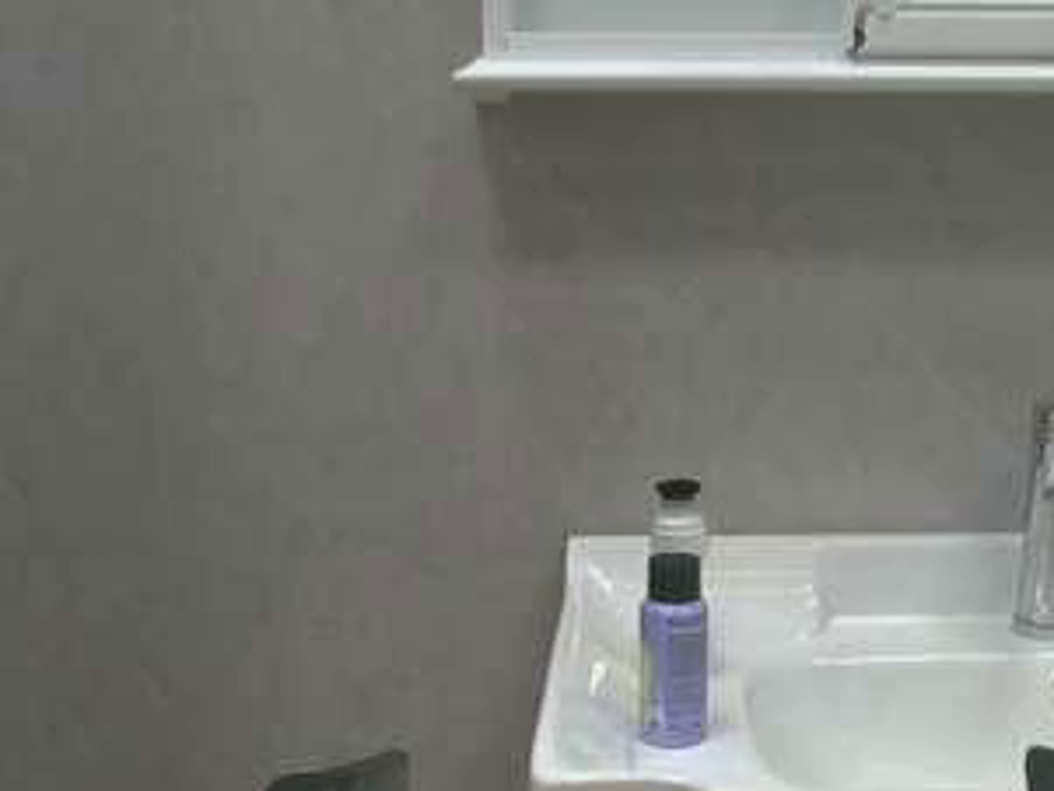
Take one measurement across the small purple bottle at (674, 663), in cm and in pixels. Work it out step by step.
True size ≈ 12.8 cm
Opposite edges: (674, 551), (674, 747)
Apparent size = 747 - 551 = 196 px
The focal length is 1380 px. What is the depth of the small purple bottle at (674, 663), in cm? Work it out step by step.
Depth = focal length × true size / apparent size = 1380 × 12.8 / 196 = 90.1 cm
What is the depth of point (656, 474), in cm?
118.3
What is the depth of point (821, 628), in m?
1.146
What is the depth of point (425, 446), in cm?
118.2
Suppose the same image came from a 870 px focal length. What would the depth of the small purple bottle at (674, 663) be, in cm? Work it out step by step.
Depth = focal length × true size / apparent size = 870 × 12.8 / 196 = 56.8 cm
